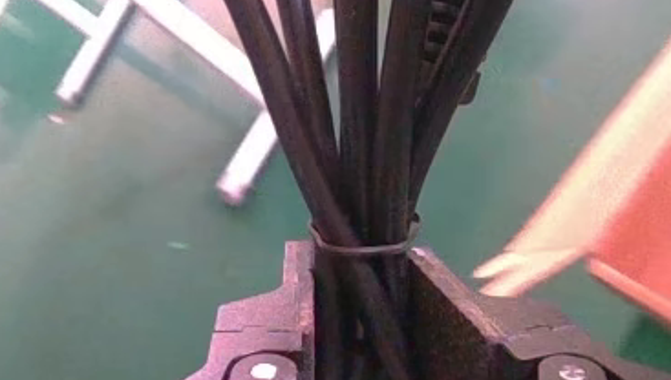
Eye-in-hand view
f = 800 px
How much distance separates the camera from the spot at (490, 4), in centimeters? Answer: 13.3 centimeters.
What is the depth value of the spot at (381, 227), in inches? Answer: About 5.6 inches from the camera.
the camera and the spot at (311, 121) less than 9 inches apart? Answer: yes
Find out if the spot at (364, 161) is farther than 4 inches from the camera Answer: yes
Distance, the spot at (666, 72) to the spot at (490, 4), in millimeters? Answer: Approximately 322 millimeters.
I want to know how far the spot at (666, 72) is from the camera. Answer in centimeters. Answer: Maybe 41.8 centimeters.
